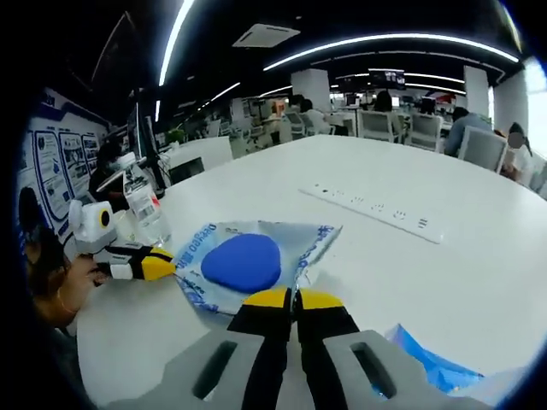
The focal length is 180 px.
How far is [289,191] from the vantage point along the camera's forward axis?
39.1 centimetres

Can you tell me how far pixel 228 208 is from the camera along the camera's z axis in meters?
0.363

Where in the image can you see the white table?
(444, 282)

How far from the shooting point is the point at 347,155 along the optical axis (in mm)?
584

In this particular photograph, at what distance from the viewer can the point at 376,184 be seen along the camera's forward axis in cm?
36.9

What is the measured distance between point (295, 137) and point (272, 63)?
2706mm

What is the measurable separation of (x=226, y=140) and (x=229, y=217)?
1.937m

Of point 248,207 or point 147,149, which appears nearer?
point 248,207

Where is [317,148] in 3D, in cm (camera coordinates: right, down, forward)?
(10.7, -24.7, 71.5)

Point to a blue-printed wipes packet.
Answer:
(256, 260)

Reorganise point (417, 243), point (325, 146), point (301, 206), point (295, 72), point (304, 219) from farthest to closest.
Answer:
point (295, 72) → point (325, 146) → point (301, 206) → point (304, 219) → point (417, 243)

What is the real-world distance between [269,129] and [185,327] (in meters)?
5.022

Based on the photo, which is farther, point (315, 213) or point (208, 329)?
point (315, 213)

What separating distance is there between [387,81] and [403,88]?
0.411 meters

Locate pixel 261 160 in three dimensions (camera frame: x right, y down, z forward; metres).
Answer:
(-0.111, -0.181, 0.661)

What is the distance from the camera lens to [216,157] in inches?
76.98

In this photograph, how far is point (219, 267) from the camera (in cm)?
17.7

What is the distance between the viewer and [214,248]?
210mm

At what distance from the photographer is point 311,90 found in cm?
466.6
